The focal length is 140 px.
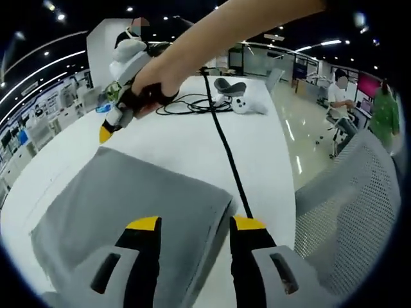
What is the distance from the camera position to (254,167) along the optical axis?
0.832ft

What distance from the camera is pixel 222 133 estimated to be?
35.3 cm

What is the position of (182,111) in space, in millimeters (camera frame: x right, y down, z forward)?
(-70, -168, 488)

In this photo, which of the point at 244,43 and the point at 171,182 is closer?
the point at 171,182

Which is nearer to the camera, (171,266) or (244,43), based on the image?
(171,266)

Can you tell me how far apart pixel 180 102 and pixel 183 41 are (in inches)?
18.88

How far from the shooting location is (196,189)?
0.711 ft

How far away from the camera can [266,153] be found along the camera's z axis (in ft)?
0.929

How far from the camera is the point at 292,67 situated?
4.207 meters

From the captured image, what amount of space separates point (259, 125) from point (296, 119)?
116.67 inches

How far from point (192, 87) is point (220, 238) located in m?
0.912

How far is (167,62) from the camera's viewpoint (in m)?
0.137

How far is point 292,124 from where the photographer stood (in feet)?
7.496

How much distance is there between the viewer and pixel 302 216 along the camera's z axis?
16.3 cm

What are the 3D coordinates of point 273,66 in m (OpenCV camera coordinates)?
(3.284, -4.075, 4.594)

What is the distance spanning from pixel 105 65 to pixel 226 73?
186.09 inches

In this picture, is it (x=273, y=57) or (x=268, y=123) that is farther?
(x=273, y=57)

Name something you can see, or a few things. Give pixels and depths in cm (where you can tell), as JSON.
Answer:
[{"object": "big white table", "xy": [192, 148], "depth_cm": 30.6}, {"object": "long black cable", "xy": [229, 154]}, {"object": "white game controller", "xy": [247, 104], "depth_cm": 43.4}, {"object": "grey towel", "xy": [128, 205], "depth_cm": 19.0}, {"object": "grey mesh chair", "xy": [356, 205]}]
